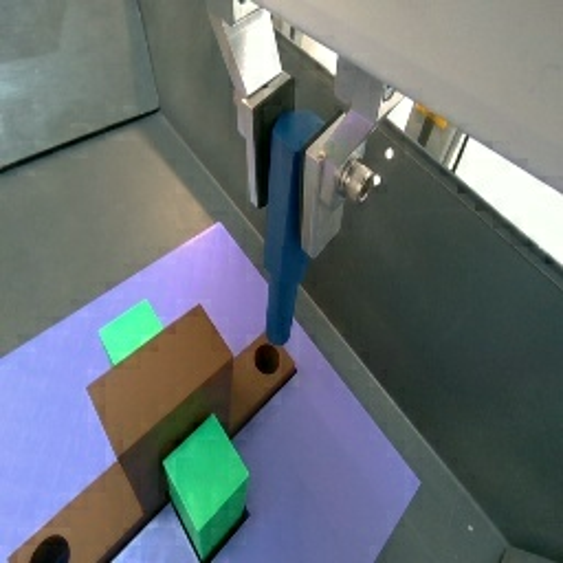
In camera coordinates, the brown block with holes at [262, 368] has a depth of 264 millimetres.
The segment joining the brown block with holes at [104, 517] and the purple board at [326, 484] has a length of 132 millimetres.
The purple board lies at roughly 221 millimetres from the camera.
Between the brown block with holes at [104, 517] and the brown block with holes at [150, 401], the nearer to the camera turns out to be the brown block with holes at [150, 401].
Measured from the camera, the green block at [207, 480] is 163 millimetres away.
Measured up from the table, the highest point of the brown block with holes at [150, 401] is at 132 millimetres.
